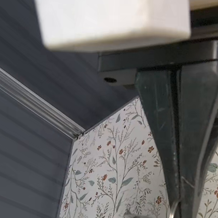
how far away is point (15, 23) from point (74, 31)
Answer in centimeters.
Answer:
Roughly 70.1 centimeters.
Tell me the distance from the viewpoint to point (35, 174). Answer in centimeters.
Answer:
Roughly 74.2 centimeters.
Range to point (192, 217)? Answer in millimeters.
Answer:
Roughly 121 millimeters.
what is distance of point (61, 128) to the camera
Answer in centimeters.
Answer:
Roughly 90.5 centimeters.
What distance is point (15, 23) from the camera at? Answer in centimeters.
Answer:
Roughly 70.7 centimeters.
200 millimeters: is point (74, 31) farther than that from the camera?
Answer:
No.
